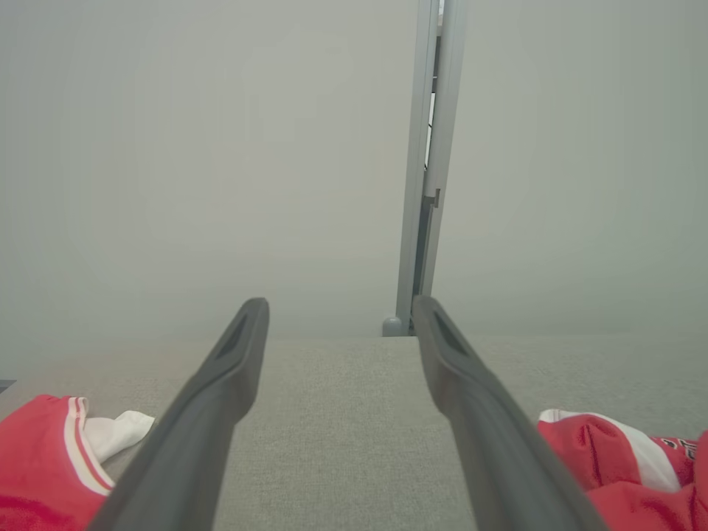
Input: Has the surface at [188, 78] got more than 30 centimetres of space between it and the camera? Answer yes or no.
Output: Yes
Input: Give the depth of the surface at [299, 204] relative to the camera.
Output: ~64.9 centimetres
Input: What is the direct line distance between the surface at [191, 111] and the surface at [706, 355]?
Output: ~80.3 centimetres
Input: distance camera the surface at [228, 363]
Output: ~7.7 centimetres
Input: Which is at less depth: the surface at [706, 355] or the surface at [191, 111]?
Output: The surface at [706, 355]
Input: Estimate depth: the surface at [110, 471].
Output: ~25.8 centimetres
Input: If I'm looking through this camera, how far away is the surface at [250, 468]?
Output: ~26.6 centimetres
Input: Tell me the distance between the surface at [299, 204] and the surface at [250, 468].
Output: ~46.5 centimetres
